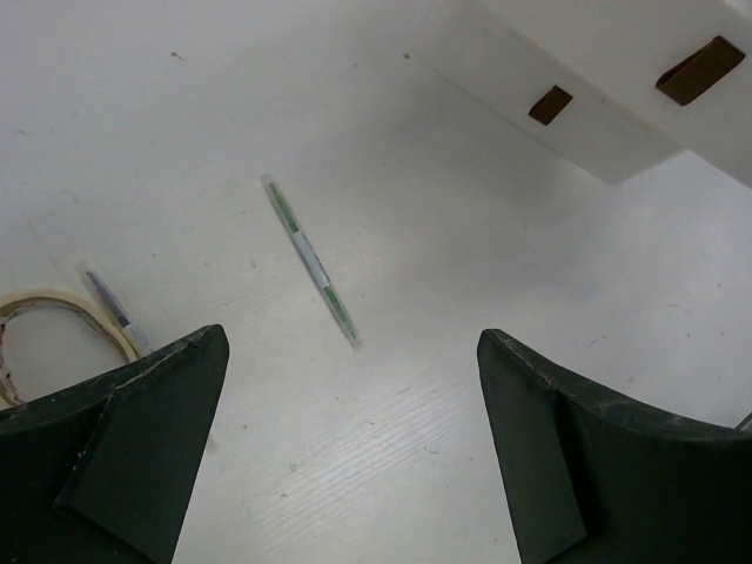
TCP lateral offset to the short dark pen at pixel column 114, row 308: left: 6.5 inches
forward reach from fingertips to the short dark pen at pixel column 114, row 308: 4.0 inches
estimated depth of the green pen at pixel column 313, row 262: 14.1 inches
side offset from the fingertips to the green pen at pixel column 313, row 262: left: 1.5 inches
